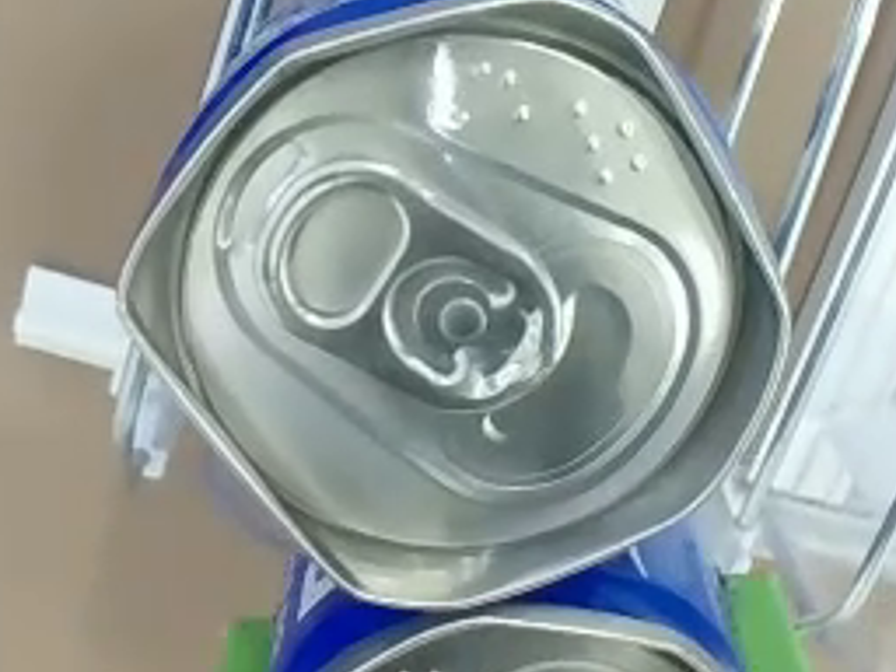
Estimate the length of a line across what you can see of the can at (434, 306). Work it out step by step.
True span ≈ 4.9 cm
Endpoints: (248, 493), (674, 67)
Span in pixels = √((674 − 248)² + (493 − 67)²) = 602 px
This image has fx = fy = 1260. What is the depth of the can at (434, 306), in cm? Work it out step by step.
Depth = focal length × true span ÷ span in pixels = 1260 × 4.9 ÷ 602 = 10.3 cm
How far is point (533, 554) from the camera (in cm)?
10.7
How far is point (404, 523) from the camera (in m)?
0.106
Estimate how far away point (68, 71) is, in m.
0.231
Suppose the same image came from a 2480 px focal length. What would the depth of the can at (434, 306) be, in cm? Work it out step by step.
Depth = focal length × true span ÷ span in pixels = 2480 × 4.9 ÷ 602 = 20.2 cm
